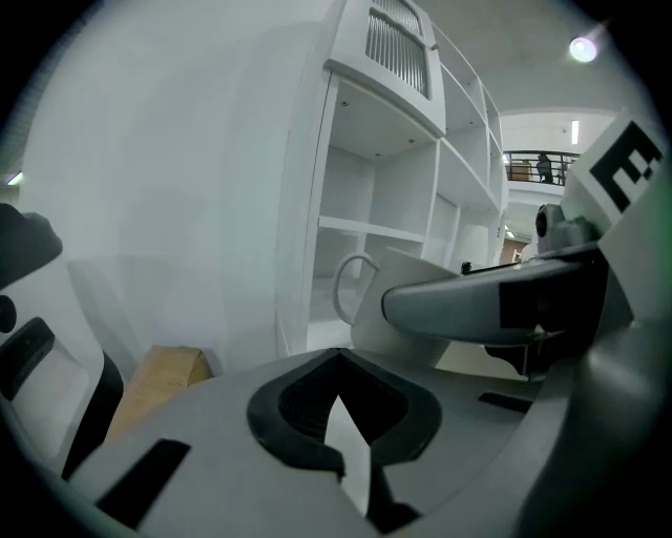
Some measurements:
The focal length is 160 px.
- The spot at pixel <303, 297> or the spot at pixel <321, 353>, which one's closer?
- The spot at pixel <321, 353>
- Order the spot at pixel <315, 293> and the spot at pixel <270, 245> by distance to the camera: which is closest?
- The spot at pixel <270, 245>
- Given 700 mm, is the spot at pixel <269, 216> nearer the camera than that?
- Yes
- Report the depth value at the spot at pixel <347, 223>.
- 237 mm
